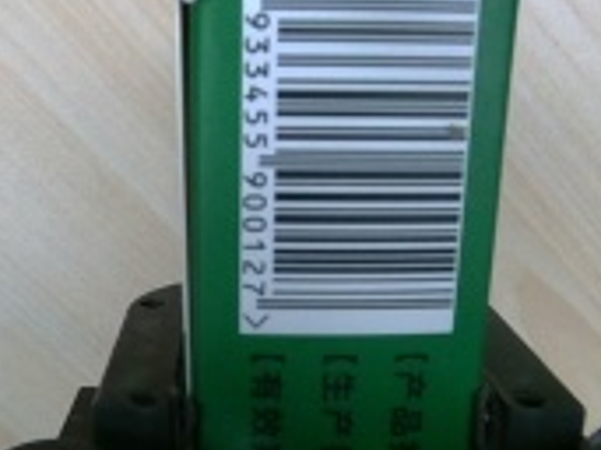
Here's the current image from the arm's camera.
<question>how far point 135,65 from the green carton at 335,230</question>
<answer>approximately 15.0 centimeters</answer>
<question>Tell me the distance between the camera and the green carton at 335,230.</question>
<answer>approximately 7.3 centimeters</answer>
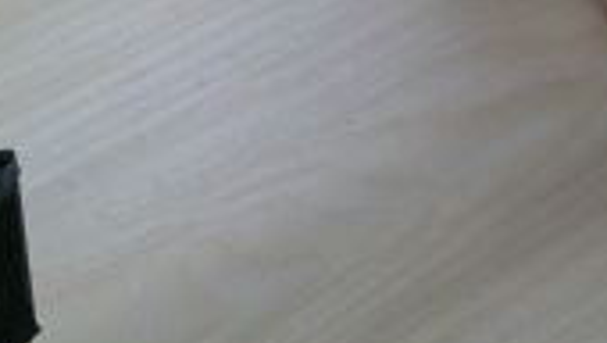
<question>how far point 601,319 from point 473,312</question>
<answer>approximately 3.4 centimeters</answer>
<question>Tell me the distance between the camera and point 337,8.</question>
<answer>approximately 22.7 centimeters</answer>
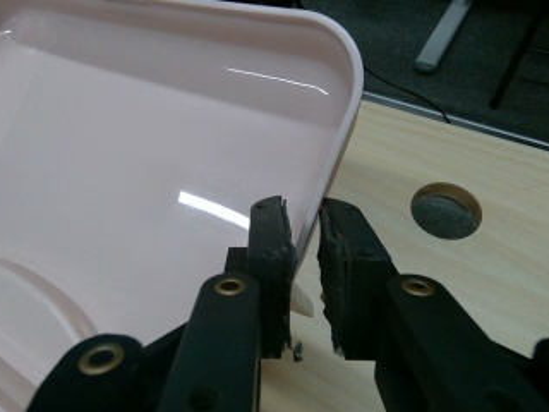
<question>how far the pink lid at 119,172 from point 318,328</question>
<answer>approximately 15.6 centimeters</answer>
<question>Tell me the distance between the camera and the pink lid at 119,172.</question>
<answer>approximately 18.9 centimeters</answer>
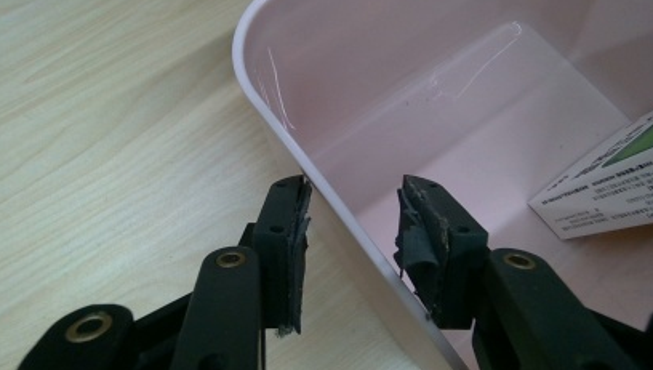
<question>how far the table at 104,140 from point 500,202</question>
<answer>approximately 25.1 centimeters</answer>
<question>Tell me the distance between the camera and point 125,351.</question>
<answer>approximately 5.6 centimeters</answer>
